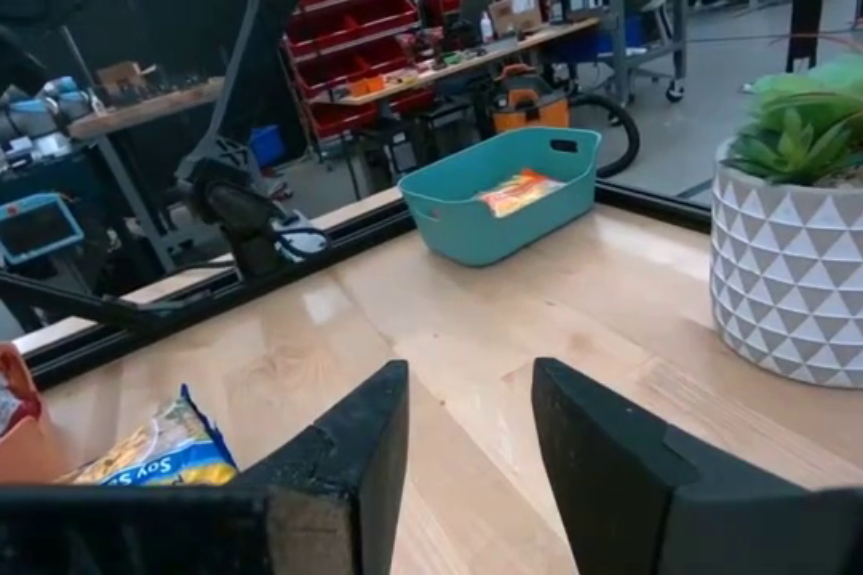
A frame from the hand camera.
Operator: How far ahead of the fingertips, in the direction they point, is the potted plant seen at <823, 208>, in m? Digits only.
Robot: 0.148
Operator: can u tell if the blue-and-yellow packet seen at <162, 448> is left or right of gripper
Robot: left
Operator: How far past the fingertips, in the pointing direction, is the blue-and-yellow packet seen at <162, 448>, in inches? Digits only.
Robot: 6.8
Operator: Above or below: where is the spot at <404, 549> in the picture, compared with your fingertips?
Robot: below
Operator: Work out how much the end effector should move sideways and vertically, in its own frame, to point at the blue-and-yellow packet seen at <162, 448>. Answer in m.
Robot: 0.173 to the left, then 0.152 down
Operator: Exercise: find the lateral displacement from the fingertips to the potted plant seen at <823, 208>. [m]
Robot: 0.183 to the right
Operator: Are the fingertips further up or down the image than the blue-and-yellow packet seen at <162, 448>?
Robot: up
